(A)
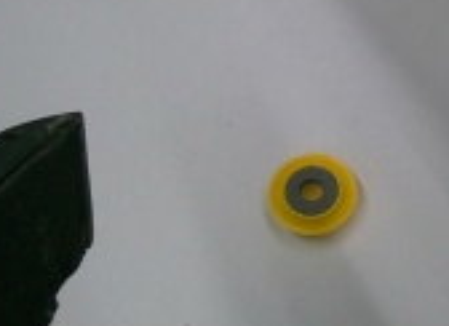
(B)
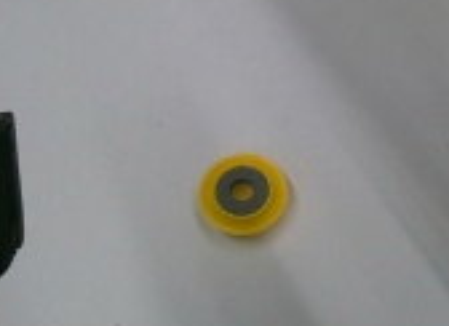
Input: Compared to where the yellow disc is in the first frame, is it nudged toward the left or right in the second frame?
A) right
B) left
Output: B
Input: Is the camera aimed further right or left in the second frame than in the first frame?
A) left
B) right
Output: B
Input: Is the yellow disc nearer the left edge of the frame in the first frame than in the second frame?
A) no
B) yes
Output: A
